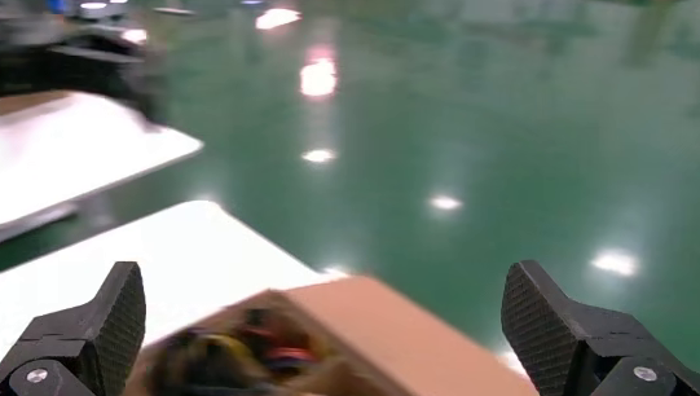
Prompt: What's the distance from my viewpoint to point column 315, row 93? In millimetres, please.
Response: 3354mm.

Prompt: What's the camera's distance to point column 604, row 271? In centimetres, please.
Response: 194.7cm.

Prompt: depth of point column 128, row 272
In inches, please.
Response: 5.2in.

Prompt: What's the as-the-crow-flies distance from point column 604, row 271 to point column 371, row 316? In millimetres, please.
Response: 1627mm.

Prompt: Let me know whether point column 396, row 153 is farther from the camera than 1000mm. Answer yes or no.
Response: Yes.

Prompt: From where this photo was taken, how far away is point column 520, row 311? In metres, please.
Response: 0.142m.

